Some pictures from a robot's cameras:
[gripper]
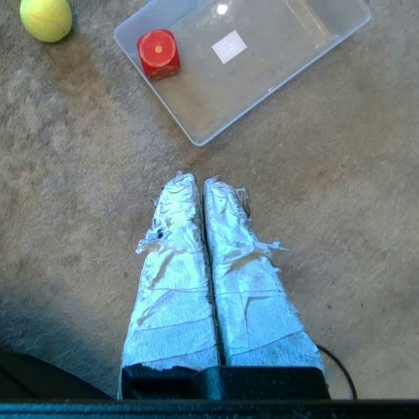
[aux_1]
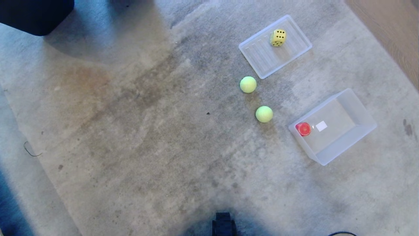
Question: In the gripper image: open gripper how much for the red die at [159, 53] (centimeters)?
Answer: 4.9 centimetres

